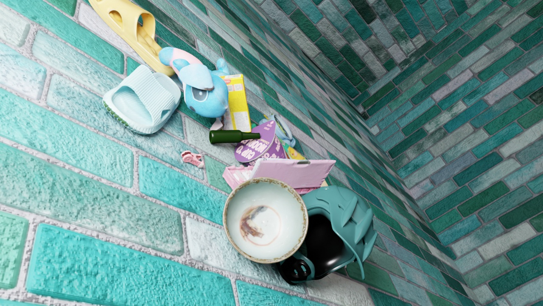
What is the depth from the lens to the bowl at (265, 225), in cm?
75.2
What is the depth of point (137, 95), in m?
0.757
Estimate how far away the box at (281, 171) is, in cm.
88.4
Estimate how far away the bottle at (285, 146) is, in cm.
109.4
